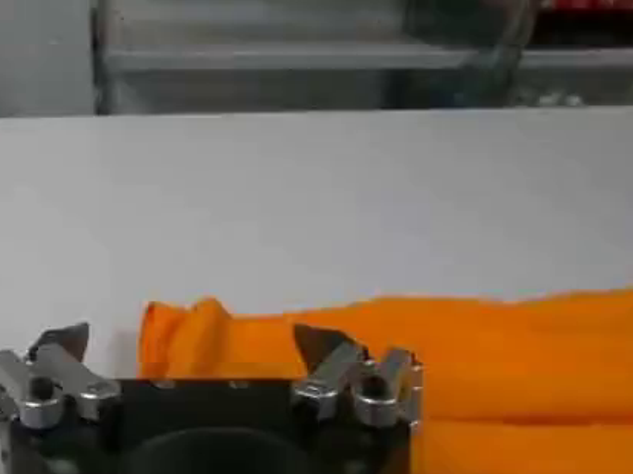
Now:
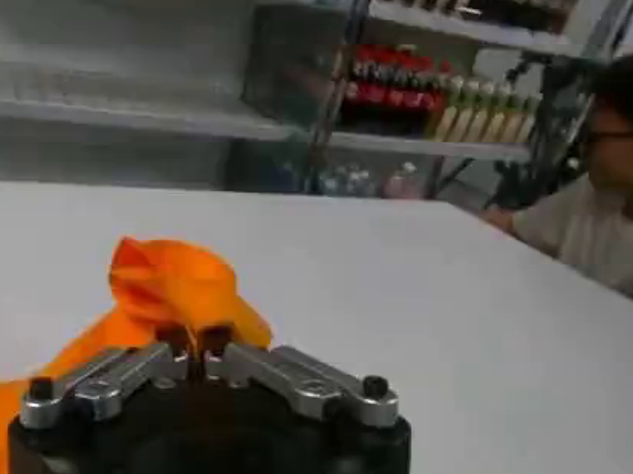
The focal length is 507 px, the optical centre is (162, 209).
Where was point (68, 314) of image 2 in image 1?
[327, 217]
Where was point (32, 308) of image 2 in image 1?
[291, 213]
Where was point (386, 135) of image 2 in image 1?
[590, 48]
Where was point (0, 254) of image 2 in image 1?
[240, 172]
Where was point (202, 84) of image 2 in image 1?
[356, 20]
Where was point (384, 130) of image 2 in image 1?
[587, 43]
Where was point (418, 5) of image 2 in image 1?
out of view
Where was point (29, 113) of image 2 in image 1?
[191, 65]
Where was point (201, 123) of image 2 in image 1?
[365, 57]
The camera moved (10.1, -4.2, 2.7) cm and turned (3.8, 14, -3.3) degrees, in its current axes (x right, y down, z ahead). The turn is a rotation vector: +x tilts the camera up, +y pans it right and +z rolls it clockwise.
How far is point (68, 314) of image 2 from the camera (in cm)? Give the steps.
Match in image 1: (327, 217)
Lens distortion: small
Corrected for the turn = (327, 217) rotated by (-3.8, -14, 3.3) degrees = (196, 255)
Shift in x = 196 - 68 = 128 px
Pixels from centre = 196 - 162 = 34 px
Depth = (focal length * move right - pixels from centre * move ahead) / shift = (507 * 10.1 - 34 * 2.7) / 128 = (5120.7 - 91.8) / 128 = 5028.9 / 128 = 39.3 cm
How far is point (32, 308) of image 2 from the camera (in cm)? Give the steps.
Match in image 1: (291, 213)
Lens distortion: small
Corrected for the turn = (291, 213) rotated by (-3.8, -14, 3.3) degrees = (163, 250)
Shift in x = 163 - 32 = 131 px
Pixels from centre = 163 - 162 = 1 px
Depth = (focal length * move right - pixels from centre * move ahead) / shift = (507 * 10.1 - 1 * 2.7) / 131 = (5120.7 - 2.7) / 131 = 5118 / 131 = 39.1 cm
